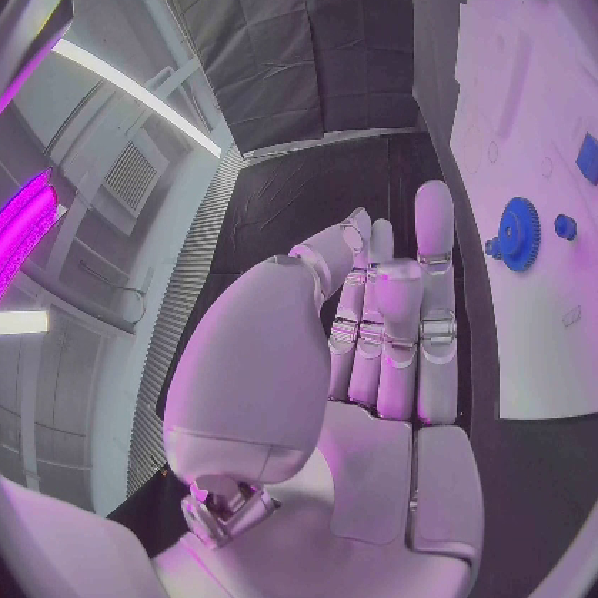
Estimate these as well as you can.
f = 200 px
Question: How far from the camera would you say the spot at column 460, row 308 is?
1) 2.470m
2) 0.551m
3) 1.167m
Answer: 2

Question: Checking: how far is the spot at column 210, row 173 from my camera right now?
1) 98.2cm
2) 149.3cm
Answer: 2

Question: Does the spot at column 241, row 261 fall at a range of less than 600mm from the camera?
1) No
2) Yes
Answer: 1

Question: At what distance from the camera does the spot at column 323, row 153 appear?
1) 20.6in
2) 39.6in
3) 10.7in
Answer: 2

